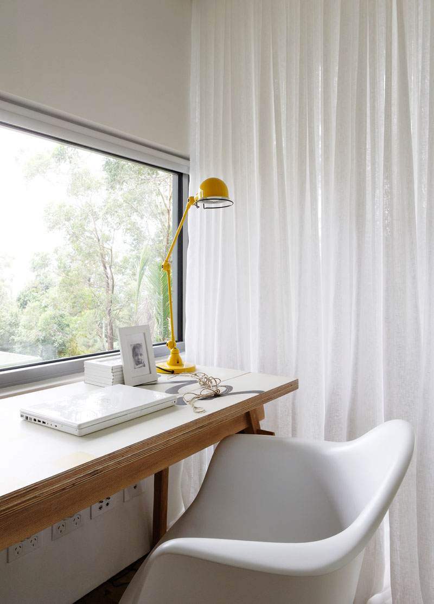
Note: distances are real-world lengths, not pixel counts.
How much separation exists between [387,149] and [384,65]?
31cm

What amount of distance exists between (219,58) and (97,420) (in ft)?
5.79

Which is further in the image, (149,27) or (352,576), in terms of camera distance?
(149,27)

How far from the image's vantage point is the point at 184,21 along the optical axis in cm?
212

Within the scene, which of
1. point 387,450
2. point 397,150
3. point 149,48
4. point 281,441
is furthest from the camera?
point 149,48

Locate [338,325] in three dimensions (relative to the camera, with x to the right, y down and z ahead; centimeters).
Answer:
(45, 9, 160)

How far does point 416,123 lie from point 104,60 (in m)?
1.20

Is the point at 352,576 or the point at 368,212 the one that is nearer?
the point at 352,576

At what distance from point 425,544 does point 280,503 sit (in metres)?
0.61

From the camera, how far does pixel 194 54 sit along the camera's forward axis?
83.8 inches

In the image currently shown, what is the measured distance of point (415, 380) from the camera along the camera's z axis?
1426 mm

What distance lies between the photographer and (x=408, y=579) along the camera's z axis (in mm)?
1399

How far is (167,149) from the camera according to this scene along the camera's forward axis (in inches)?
80.4

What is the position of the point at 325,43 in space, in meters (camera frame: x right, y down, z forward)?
(0.41, -0.97, 1.62)

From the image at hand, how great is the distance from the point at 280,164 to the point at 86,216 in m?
0.83

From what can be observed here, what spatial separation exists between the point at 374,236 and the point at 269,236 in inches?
17.4

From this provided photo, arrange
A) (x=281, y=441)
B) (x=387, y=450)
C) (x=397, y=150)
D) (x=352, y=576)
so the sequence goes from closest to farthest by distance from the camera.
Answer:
(x=352, y=576)
(x=387, y=450)
(x=281, y=441)
(x=397, y=150)

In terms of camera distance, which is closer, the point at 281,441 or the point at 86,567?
the point at 281,441

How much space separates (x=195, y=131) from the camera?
212 cm

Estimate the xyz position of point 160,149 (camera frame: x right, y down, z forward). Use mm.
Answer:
(-267, -721, 2029)

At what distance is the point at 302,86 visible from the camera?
1.69 metres

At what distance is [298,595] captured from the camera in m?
0.67

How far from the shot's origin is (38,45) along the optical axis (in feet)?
4.83
